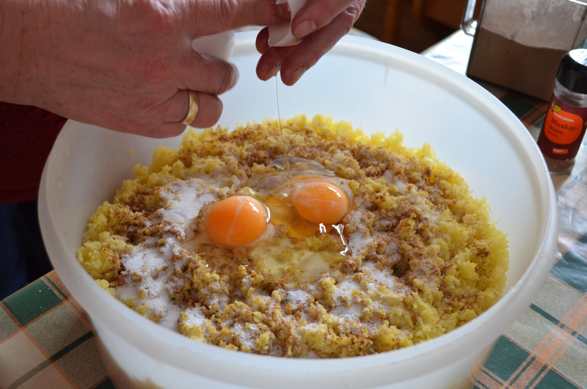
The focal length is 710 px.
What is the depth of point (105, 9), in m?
0.36
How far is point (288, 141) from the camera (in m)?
0.54
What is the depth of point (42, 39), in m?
0.36
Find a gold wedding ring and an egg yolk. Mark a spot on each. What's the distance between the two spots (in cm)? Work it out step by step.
Gold wedding ring: pixel (192, 108), depth ≈ 40.8 cm
Egg yolk: pixel (236, 221), depth ≈ 46.0 cm
Offset in the image plane ≈ 7.0 cm
Depth offset = 46.0 − 40.8 = 5.2 cm
Straight-line distance = √(offset in the image plane² + depth offset²) = √(7.0² + 5.2²) = 8.7 cm
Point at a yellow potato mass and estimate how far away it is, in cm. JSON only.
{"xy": [289, 271], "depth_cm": 44.7}
